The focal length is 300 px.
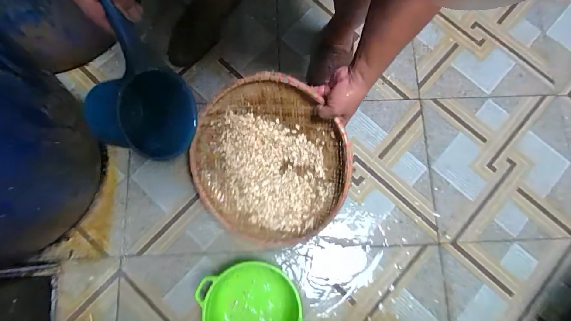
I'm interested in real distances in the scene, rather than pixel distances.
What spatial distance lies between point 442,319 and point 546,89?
2.411 feet

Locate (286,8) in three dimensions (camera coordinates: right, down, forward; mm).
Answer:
(2, -459, 909)

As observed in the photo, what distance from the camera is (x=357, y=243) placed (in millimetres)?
761

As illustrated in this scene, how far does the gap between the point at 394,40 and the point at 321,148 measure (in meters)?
0.249

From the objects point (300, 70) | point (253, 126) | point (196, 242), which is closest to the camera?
point (253, 126)

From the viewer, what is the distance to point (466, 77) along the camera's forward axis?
0.880m

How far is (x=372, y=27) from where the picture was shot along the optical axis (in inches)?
17.42

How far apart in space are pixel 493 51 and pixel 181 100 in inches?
36.14

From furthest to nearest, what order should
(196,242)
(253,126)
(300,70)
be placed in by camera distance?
(300,70) → (196,242) → (253,126)

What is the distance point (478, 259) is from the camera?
760 mm

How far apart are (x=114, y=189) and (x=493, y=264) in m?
1.003

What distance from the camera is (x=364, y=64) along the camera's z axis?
0.465 m

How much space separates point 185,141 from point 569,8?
120.2 centimetres

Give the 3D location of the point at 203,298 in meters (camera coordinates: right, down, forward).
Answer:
(-0.176, 0.296, 0.627)

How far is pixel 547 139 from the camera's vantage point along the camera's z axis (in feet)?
2.751

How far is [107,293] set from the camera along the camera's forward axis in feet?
2.342

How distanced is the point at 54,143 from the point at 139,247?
33.3 cm

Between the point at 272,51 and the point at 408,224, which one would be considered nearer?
the point at 408,224

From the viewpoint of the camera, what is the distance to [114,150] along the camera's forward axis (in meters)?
0.773

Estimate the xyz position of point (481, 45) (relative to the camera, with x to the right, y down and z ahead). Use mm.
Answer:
(591, -348, 898)

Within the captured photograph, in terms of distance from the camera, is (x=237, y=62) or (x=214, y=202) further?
(x=237, y=62)

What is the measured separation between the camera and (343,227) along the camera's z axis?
77.1 centimetres

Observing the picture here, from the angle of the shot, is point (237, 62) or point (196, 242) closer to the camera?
point (196, 242)
